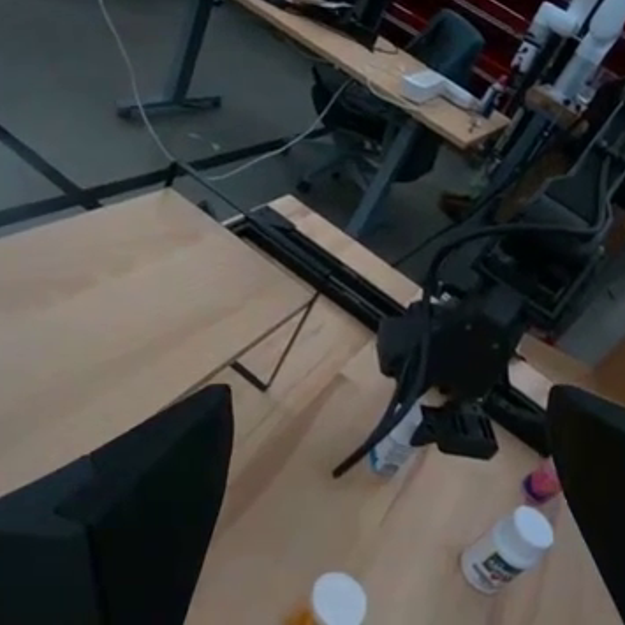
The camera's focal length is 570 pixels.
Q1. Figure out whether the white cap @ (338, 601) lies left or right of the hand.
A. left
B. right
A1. A

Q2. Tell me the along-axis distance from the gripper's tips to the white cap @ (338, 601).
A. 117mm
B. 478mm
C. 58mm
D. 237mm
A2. D

